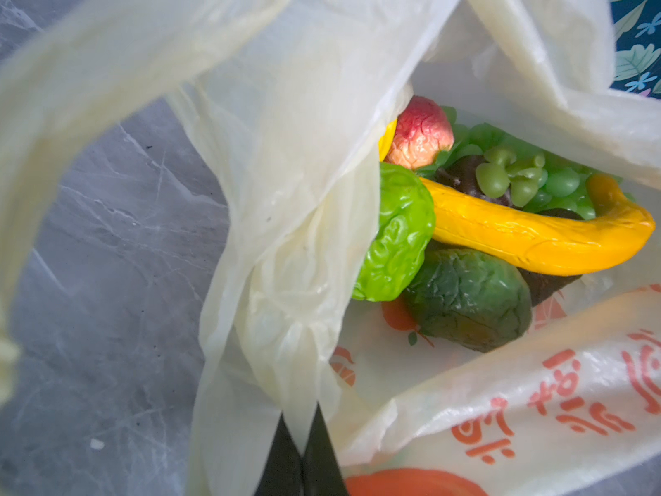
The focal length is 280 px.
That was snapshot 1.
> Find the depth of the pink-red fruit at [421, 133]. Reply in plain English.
18.5cm.
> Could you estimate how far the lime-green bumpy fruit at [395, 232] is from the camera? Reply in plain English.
It's roughly 12.6cm from the lens.
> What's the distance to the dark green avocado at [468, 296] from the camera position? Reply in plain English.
Roughly 15.5cm from the viewpoint.
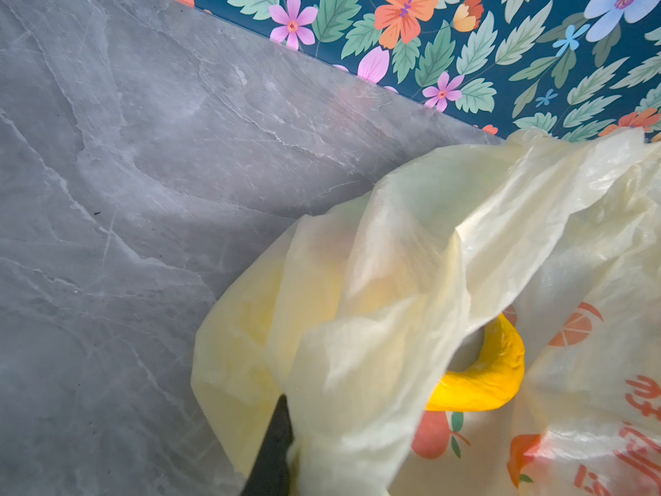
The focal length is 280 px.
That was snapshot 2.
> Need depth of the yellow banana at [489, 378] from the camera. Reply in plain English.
20.5cm.
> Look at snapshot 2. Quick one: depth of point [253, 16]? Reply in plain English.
Somewhere near 33.0cm.
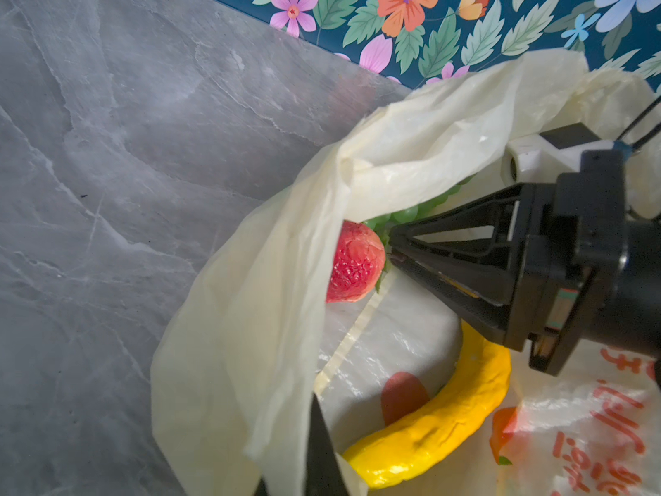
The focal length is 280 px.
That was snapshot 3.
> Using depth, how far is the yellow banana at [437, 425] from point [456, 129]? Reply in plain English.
About 15.0cm apart.
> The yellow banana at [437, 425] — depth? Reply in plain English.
I'd say 16.7cm.
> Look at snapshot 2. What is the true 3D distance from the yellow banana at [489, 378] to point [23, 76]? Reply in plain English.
Roughly 38.6cm.
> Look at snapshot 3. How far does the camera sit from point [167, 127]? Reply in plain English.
It's about 20.1cm away.
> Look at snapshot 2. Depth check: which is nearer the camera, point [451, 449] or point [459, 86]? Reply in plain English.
Point [451, 449] sits closer.
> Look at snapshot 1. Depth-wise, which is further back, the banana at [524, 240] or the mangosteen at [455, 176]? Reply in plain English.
The mangosteen, by depth.
